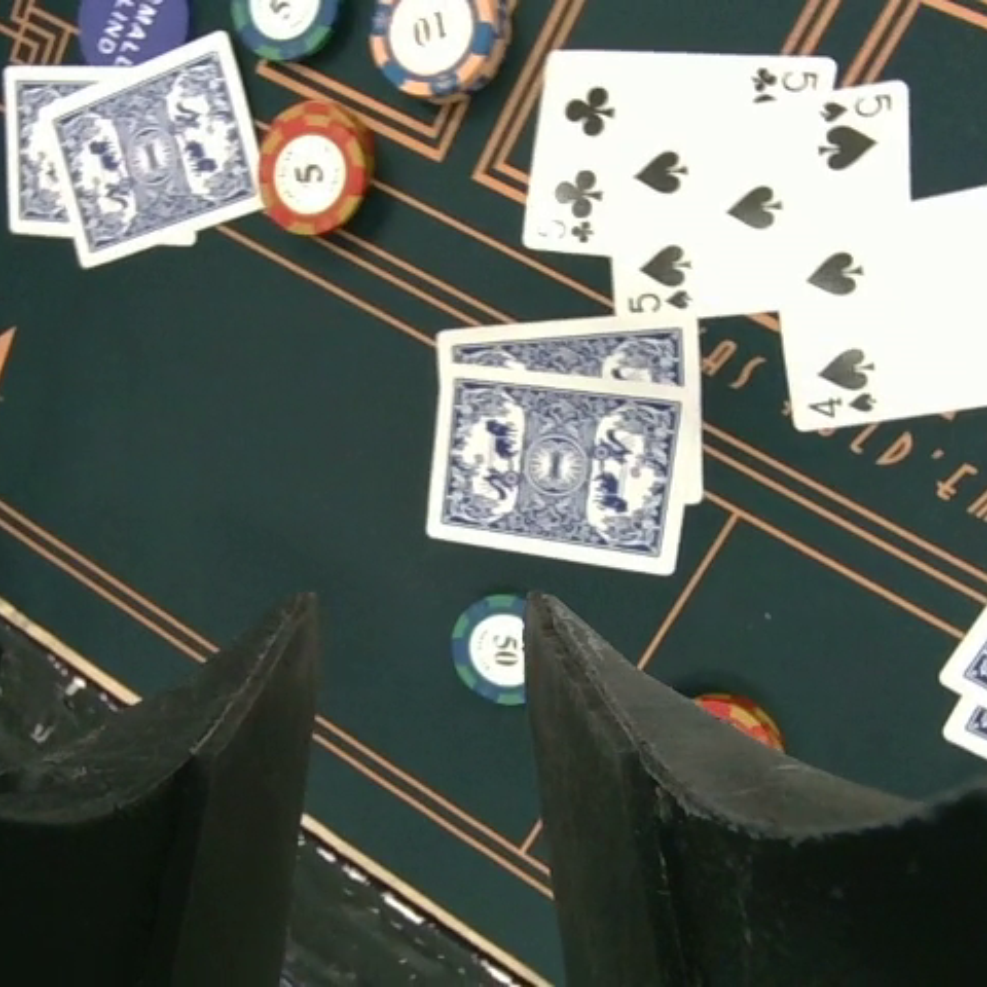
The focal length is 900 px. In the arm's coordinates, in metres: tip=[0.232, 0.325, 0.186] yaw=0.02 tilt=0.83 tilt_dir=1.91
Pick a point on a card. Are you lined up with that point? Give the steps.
Card: at (562, 451)
Where the gripper would land if it went straight down: (580, 563)
Offset right in the image ≈ -0.005 m
Offset up in the image ≈ 0.039 m
Image right, in the arm's axes = (cos(yaw), sin(yaw)) = (cos(0.02), sin(0.02)) = (1.000, 0.020)
Image up, in the arm's axes = (-sin(yaw), cos(yaw)) = (-0.020, 1.000)
Move = offset right × image right + offset up × image up = -0.005 × (1.000, 0.020) + 0.039 × (-0.020, 1.000) = (-0.006, 0.039) m
Target = tip + move = (0.232, 0.325) + (-0.006, 0.039) = (0.226, 0.364) m
Length of the move = √((-0.006)² + 0.039²) = 0.039 m
Lined up (within 0.02 m)? 0.039 ≥ 0.02, so no
